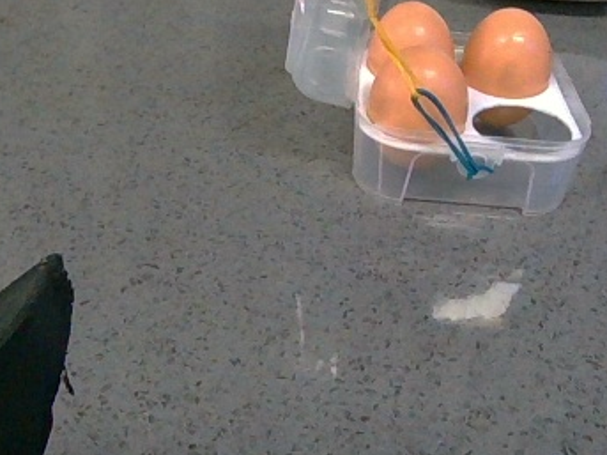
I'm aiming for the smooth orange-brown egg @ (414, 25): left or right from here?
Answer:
right
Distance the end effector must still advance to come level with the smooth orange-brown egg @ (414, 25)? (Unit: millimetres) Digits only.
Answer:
225
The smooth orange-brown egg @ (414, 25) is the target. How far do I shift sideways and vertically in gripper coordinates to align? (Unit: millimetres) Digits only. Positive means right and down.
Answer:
(46, 48)
